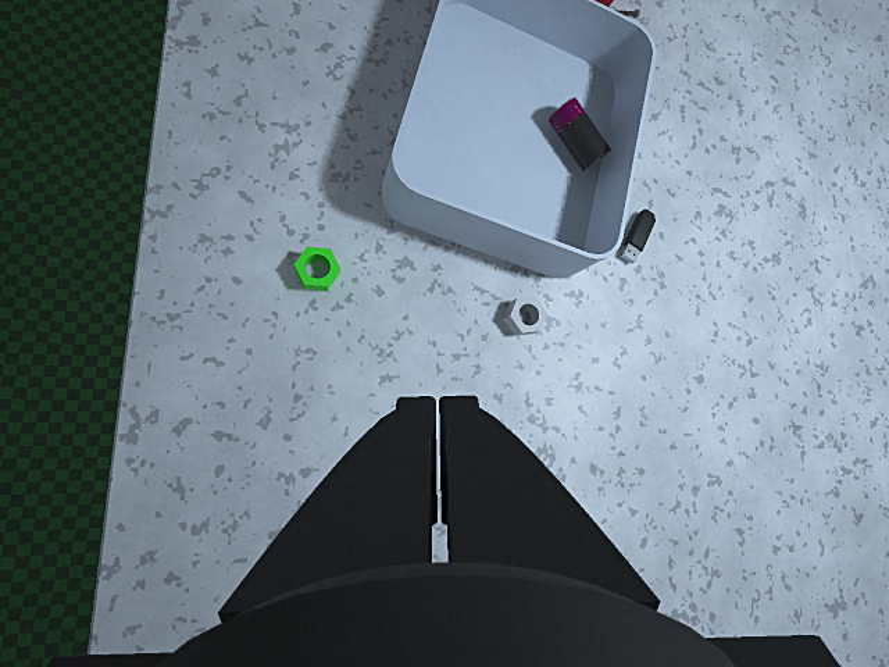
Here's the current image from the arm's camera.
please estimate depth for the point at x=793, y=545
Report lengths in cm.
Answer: About 39.2 centimetres
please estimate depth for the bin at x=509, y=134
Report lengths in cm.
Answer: About 37.7 centimetres
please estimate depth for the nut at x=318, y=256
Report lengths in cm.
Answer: About 31.6 centimetres
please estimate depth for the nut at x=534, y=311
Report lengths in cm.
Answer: About 35.4 centimetres
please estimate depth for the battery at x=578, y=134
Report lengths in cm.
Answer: About 36.7 centimetres
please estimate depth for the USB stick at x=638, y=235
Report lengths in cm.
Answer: About 38.6 centimetres
